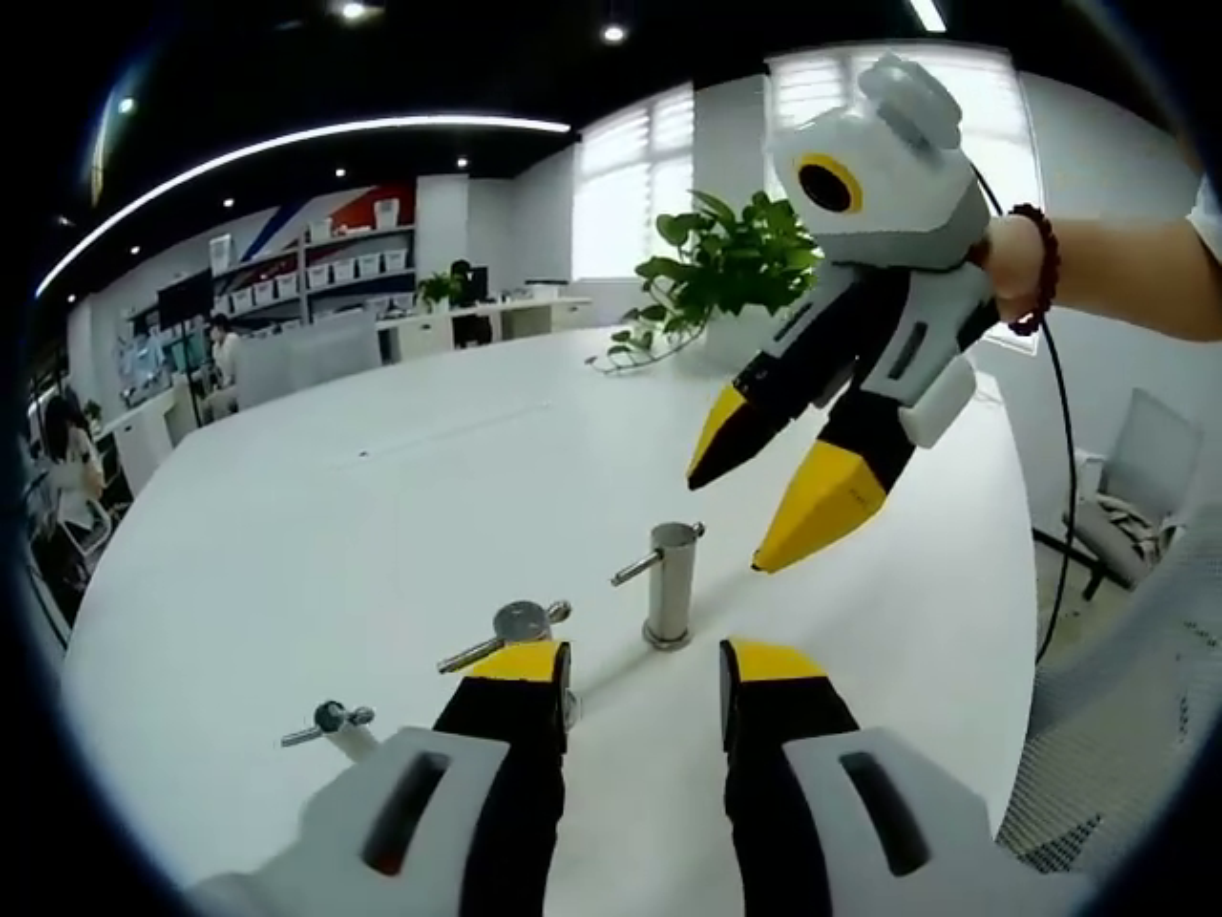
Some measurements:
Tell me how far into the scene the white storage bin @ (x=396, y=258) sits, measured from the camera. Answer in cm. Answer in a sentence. The white storage bin @ (x=396, y=258) is at a depth of 373.3cm.
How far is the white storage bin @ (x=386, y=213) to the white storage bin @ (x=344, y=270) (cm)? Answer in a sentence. The 3D distance between the white storage bin @ (x=386, y=213) and the white storage bin @ (x=344, y=270) comes to 86.7cm.
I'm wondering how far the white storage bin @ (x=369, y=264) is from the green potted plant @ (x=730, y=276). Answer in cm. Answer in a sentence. Taking depth into account, the green potted plant @ (x=730, y=276) and the white storage bin @ (x=369, y=264) are 483.0cm apart.
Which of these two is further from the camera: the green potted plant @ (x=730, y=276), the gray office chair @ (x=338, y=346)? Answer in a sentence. Seen from the camera, of the green potted plant @ (x=730, y=276) and the gray office chair @ (x=338, y=346) the further one is the gray office chair.
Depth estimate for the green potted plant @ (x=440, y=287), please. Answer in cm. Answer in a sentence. Looking through the camera, the green potted plant @ (x=440, y=287) is about 273.3cm away.
